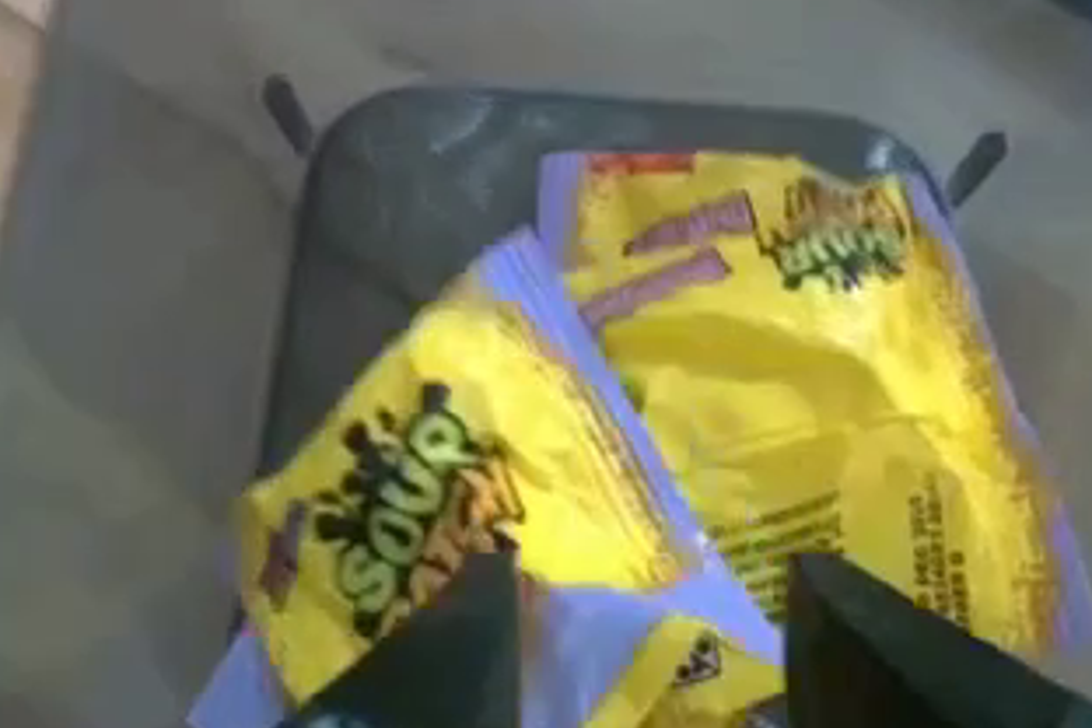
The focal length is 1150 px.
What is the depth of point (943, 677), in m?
0.08
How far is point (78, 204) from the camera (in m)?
0.22
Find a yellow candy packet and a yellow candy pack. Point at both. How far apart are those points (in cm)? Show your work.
Yellow candy packet: at (488, 456), depth ≈ 15.2 cm
Yellow candy pack: at (768, 285), depth ≈ 16.3 cm
Gap across the image ≈ 4.6 cm
Depth gap = 16.3 - 15.2 = 1.1 cm
Distance = √(gap across the image² + depth gap²) = √(4.6² + 1.1²) = 4.7 cm
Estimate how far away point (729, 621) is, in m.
0.15
